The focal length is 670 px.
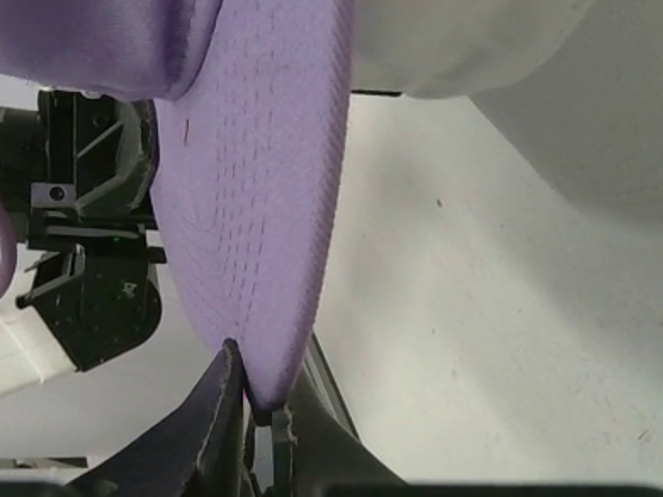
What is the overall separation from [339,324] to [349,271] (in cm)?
4.9

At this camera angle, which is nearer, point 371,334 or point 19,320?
point 19,320

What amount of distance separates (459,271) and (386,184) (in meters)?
0.127

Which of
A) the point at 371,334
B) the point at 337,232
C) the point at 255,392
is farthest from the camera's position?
the point at 337,232

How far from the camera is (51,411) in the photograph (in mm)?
785

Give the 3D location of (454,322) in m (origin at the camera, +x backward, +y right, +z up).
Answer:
(-0.399, 0.073, -0.044)

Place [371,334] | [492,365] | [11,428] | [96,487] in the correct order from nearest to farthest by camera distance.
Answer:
[96,487] < [492,365] < [371,334] < [11,428]

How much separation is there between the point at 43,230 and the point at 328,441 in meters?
0.311

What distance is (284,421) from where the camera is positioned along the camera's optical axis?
10.1 centimetres

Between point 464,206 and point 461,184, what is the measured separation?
0.58 inches

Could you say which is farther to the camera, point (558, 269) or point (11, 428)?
point (11, 428)

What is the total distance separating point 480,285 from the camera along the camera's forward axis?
1.233 feet

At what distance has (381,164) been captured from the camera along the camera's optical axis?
1.696 ft

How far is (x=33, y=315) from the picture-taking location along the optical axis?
1.223ft

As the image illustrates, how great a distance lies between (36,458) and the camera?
31.43 inches

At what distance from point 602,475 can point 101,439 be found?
701 millimetres

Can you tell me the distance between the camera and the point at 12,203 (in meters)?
0.343

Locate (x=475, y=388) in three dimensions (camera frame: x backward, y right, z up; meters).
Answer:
(-0.374, 0.080, -0.079)

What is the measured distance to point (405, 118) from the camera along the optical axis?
0.479 m

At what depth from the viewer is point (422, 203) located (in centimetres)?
44.9

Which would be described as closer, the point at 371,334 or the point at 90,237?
the point at 90,237

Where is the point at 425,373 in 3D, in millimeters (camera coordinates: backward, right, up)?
(-428, 60, -81)

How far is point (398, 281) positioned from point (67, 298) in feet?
0.734
